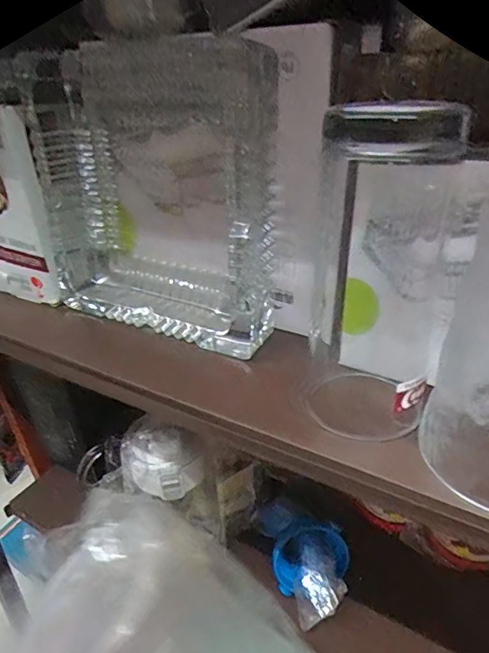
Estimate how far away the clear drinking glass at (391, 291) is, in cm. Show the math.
Opposite edges: (404, 101), (380, 441)
Real size ≈ 17.3 cm
Size in the image = √((404 - 380)² + (441 - 101)²) = 341 px
Focal length ≈ 470 px
Depth = focal length × real size / size in the image = 470 × 17.3 / 341 = 23.8 cm
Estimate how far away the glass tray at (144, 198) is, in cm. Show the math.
Opposite edges: (212, 36), (214, 352)
Real size ≈ 21.9 cm
Size in the image = √((214 - 212)² + (352 - 36)²) = 316 px
Depth = focal length × real size / size in the image = 470 × 21.9 / 316 = 32.6 cm
